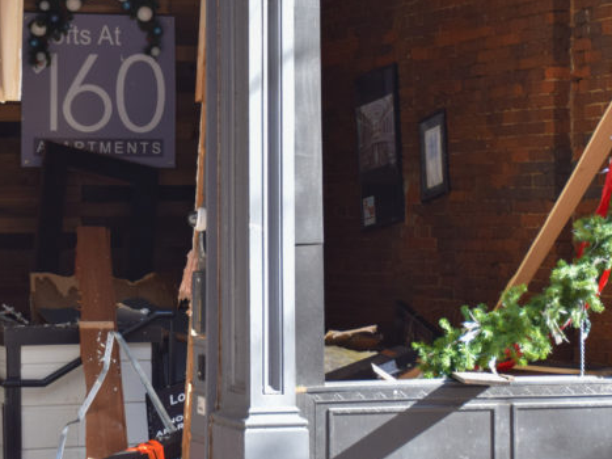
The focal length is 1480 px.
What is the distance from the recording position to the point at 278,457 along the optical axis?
6.44 m

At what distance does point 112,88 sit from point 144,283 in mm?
1654

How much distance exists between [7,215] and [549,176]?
4.14m

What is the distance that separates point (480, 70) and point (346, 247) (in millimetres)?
2203

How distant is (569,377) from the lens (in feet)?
22.8

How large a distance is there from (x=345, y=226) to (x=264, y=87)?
4.99 metres

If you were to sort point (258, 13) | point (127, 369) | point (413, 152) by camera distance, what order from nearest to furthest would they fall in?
point (258, 13) < point (127, 369) < point (413, 152)

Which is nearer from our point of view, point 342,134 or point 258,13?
point 258,13

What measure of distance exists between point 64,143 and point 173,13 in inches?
50.8

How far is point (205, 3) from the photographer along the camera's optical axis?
22.3 feet

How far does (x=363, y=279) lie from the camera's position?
11212mm

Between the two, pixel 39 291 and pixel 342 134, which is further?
pixel 342 134

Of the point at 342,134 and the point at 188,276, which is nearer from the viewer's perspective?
the point at 188,276

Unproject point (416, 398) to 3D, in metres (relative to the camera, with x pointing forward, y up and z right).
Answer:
(6.67, -0.75, 0.49)

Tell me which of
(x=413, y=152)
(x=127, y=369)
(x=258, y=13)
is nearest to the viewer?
(x=258, y=13)

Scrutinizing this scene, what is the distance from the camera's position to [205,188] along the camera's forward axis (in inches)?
272

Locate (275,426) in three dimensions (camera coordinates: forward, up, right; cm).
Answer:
(645, -85, -13)

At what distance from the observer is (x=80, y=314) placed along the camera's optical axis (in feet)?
27.3

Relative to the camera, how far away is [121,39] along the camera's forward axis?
10877mm

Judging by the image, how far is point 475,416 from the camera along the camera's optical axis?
6735 mm

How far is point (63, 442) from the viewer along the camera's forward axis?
777 cm

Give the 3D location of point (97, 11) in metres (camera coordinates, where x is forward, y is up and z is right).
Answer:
(10.84, 1.62, -1.54)

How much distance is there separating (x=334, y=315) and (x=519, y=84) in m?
2.87
